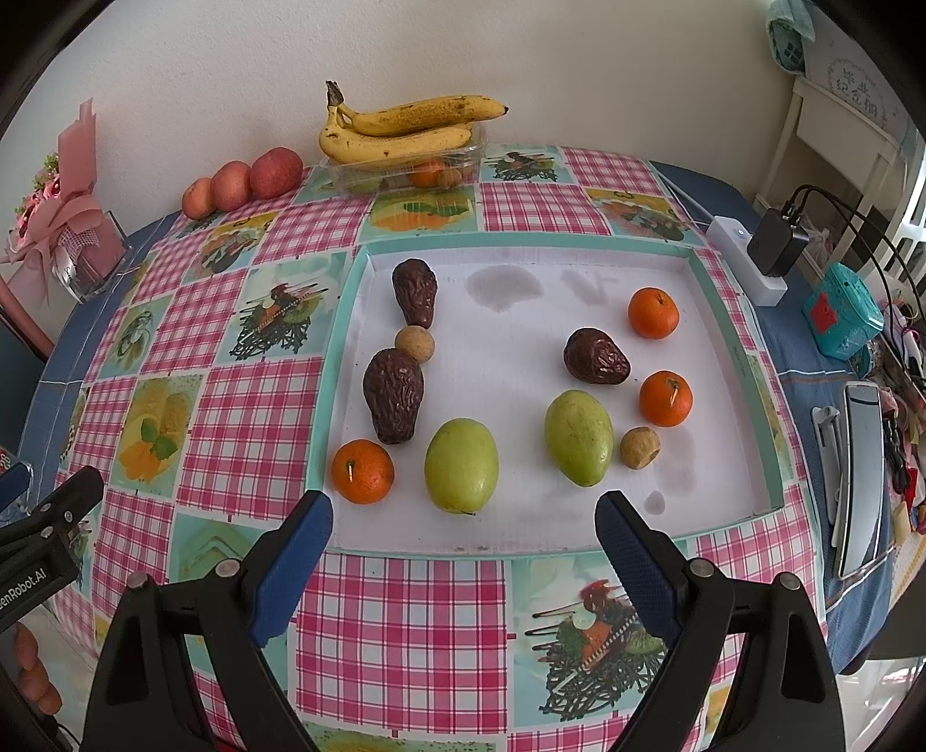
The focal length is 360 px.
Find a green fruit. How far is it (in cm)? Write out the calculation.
Position in the image: (461, 460)
Edges: (461, 418), (461, 512)
Apparent size = 512 - 418 = 94 px
Real size ~ 5.0 cm
Depth = focal length * real size / apparent size = 360 * 5.0 / 94 = 19.1 cm
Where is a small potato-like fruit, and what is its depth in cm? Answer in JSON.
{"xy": [641, 445], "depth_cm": 18.7}
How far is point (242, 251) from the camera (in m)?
0.333
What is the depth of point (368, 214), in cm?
33.6
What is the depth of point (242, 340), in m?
0.273
